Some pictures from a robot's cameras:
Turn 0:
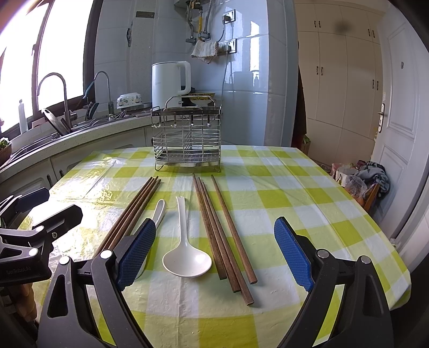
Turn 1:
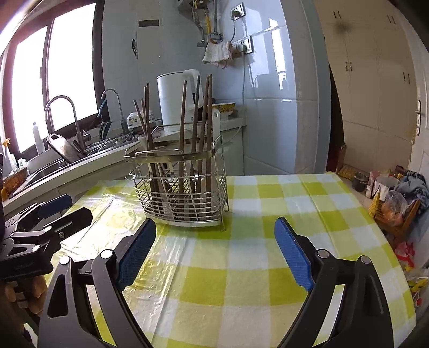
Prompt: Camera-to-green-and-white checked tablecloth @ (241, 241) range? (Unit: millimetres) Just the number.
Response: 251

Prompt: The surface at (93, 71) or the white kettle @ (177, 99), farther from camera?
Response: surface at (93, 71)

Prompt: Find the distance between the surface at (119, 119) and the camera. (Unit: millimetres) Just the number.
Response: 936

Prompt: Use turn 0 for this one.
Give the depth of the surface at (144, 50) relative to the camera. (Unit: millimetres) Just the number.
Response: 788

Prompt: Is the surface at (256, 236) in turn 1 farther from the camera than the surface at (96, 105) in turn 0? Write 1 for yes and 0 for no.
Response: 0

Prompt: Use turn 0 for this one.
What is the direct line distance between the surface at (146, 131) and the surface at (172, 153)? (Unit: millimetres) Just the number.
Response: 384

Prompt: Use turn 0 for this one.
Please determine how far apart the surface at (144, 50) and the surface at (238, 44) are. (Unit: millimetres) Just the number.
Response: 630

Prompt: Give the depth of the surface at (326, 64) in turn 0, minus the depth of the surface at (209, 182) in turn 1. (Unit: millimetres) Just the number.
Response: 1222

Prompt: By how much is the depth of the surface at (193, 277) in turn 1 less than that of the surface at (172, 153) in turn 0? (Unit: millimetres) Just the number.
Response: 190

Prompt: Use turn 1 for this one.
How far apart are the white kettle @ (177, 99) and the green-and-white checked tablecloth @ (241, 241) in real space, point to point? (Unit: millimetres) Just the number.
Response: 575

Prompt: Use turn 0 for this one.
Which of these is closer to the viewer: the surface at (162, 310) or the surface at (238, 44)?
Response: surface at (162, 310)

